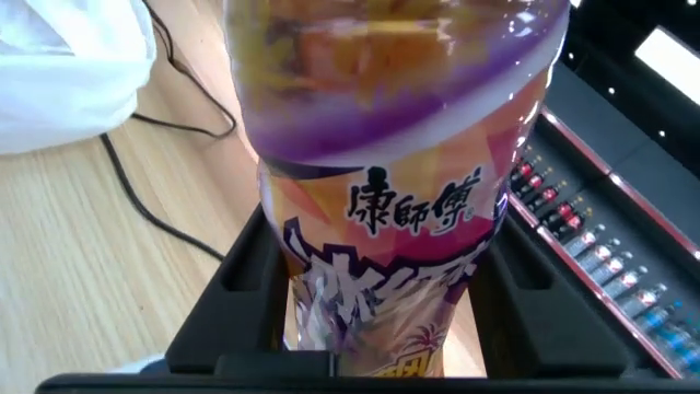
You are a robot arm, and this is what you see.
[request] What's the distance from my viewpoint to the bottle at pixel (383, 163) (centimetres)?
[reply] 6.5 centimetres
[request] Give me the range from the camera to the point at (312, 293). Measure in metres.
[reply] 0.093 metres
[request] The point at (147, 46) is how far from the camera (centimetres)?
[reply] 33.0 centimetres
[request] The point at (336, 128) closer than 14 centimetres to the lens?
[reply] yes
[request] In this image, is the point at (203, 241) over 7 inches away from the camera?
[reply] yes
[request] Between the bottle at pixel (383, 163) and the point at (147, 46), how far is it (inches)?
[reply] 13.9 inches
